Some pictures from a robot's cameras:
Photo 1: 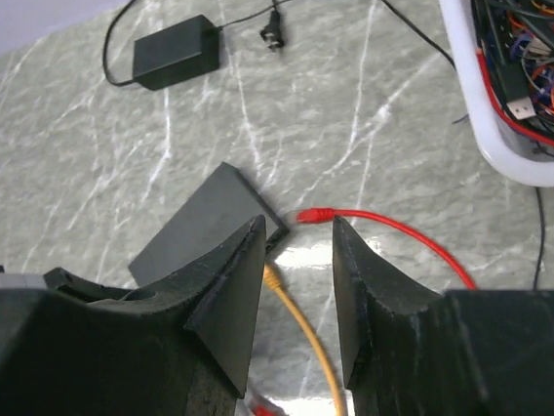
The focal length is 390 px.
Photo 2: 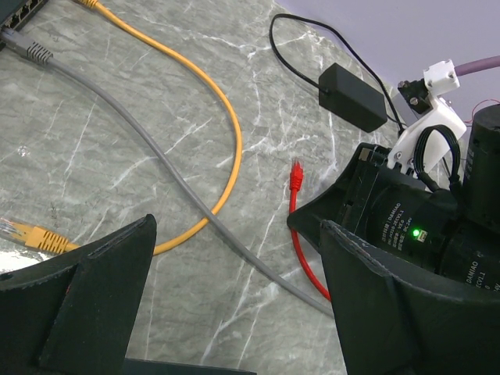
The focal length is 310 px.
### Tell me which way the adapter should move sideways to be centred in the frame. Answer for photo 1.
right

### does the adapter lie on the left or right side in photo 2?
right

